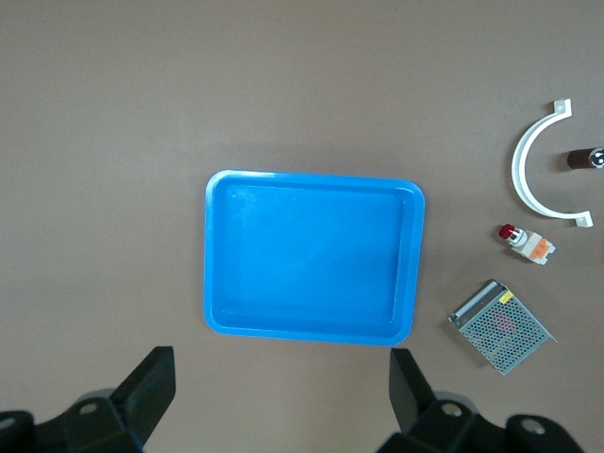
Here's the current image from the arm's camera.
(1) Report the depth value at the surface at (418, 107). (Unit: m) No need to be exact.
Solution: About 0.56 m.
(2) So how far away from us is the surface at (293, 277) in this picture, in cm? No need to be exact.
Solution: Roughly 61 cm from the viewpoint.
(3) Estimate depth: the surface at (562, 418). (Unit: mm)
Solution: It's 628 mm away.
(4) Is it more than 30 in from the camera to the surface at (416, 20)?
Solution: no
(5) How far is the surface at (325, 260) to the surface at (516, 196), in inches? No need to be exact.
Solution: It comes to 13 in.
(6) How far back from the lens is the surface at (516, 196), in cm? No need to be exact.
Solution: The camera is 58 cm from the surface at (516, 196).
